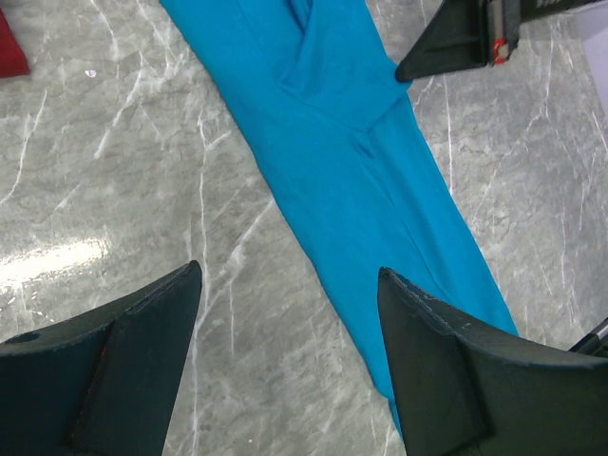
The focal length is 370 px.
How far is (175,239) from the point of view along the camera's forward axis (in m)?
0.292

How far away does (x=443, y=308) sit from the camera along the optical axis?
3.93 inches

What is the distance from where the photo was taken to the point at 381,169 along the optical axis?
1.287ft

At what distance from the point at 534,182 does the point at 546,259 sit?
0.109 meters

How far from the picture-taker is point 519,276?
47.6 centimetres

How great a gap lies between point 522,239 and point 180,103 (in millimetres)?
450

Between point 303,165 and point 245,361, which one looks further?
point 303,165

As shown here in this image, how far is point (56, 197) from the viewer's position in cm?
26.0

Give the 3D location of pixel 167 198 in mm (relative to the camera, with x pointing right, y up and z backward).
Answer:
(-107, 26, -294)

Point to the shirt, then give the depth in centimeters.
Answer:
(361,180), 37.8 centimeters

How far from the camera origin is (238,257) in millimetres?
313

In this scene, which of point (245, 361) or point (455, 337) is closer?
point (455, 337)

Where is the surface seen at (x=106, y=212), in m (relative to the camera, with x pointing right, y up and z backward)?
(-0.145, 0.013, -0.273)

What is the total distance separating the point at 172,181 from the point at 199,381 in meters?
0.158

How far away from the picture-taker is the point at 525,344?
0.248 feet

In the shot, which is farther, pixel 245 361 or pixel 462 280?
pixel 462 280

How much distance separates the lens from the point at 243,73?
0.332 meters

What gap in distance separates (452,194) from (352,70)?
7.28 inches
